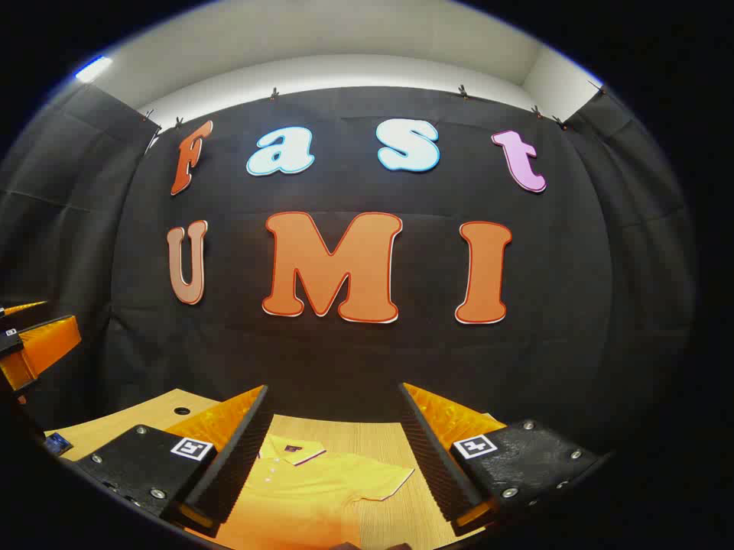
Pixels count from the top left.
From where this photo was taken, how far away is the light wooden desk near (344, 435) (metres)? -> 0.532 metres
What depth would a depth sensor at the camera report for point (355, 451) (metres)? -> 0.458 metres
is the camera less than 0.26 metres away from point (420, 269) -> No
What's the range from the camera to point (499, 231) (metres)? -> 0.628 metres
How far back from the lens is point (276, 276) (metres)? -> 0.608 metres
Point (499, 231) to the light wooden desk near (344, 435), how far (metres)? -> 0.769 metres
